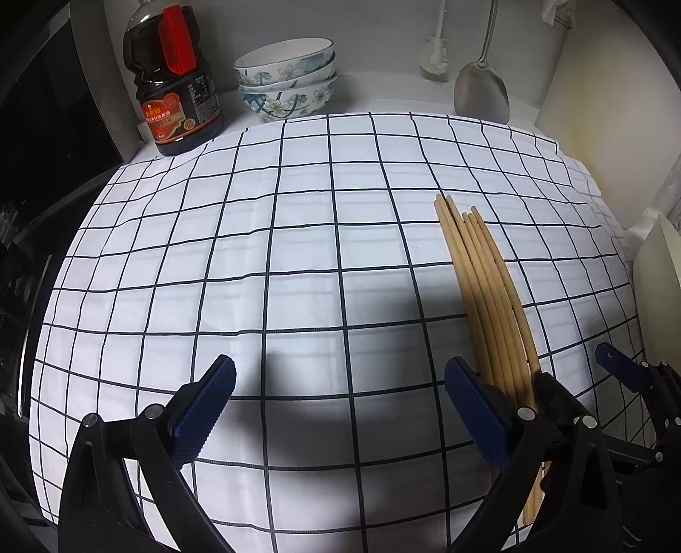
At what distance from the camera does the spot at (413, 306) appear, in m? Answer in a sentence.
The camera is separated from the spot at (413, 306) by 0.16 meters.
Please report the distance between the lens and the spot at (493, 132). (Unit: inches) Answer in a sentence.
Along the camera's viewing axis, the spot at (493, 132) is 10 inches out.
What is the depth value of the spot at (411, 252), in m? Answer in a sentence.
Relative to the camera, the spot at (411, 252) sits at a depth of 0.17 meters.
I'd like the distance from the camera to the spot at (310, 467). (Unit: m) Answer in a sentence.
From the viewpoint of this photo, the spot at (310, 467) is 0.11 meters away.
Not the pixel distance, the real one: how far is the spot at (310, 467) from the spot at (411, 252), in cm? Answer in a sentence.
Between the spot at (310, 467) and the spot at (411, 252), the distance is 15 centimeters.
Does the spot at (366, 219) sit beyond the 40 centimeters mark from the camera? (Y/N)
N
